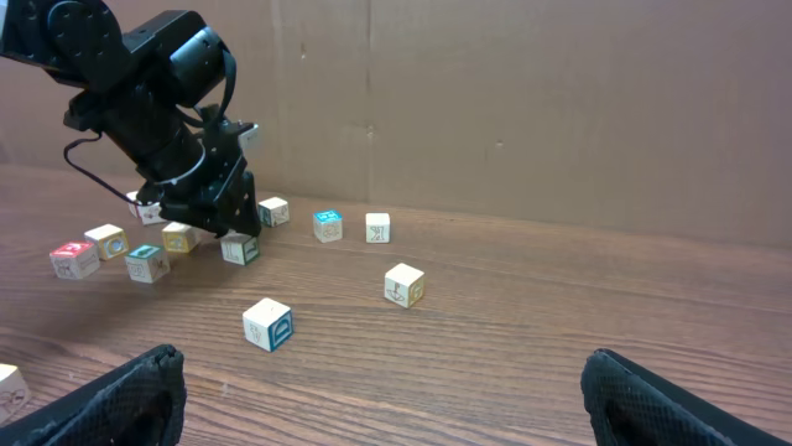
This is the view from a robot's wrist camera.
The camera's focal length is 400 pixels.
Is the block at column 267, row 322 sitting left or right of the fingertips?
left
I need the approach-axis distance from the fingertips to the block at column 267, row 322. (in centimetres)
20.1
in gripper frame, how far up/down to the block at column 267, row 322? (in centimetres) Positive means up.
-14.8
